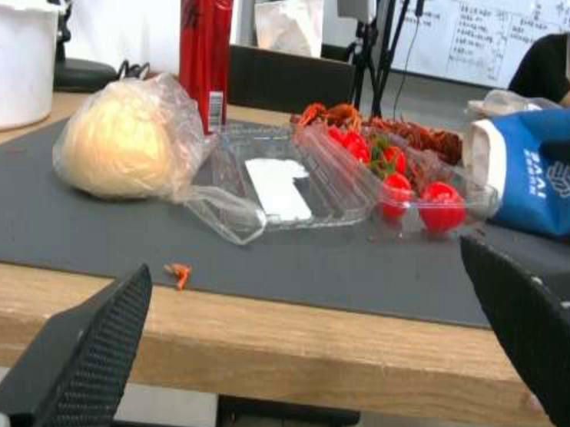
Report the point-to-point distance between the point at [202, 259] and the point at [303, 19]. Measure in centimeters. Format: JSON Answer: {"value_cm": 53.4}
Please tell me the depth of the point at [236, 272] as seen from the camera. Measure in centimeters. Format: JSON Answer: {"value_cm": 20.8}
the point at [43, 234] or the point at [453, 74] nearer to camera
Format: JSON Answer: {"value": "point at [43, 234]"}
What depth would a depth sensor at the camera report for the point at [43, 226] (centimeters)? Format: JSON Answer: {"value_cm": 21.7}
How far from the camera would you say the point at [303, 19] is (centimeters)? Format: JSON Answer: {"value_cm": 66.5}
Need depth of the point at [202, 259] from the camera. Measure in centimeters. Format: JSON Answer: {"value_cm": 21.4}
Depth to the point at [356, 6], please. Measure in centimeters. Format: JSON Answer: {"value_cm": 133.6}
How far does the point at [43, 226] sit from the point at [43, 234] (centimeters)? Format: JSON Answer: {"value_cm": 0.8}
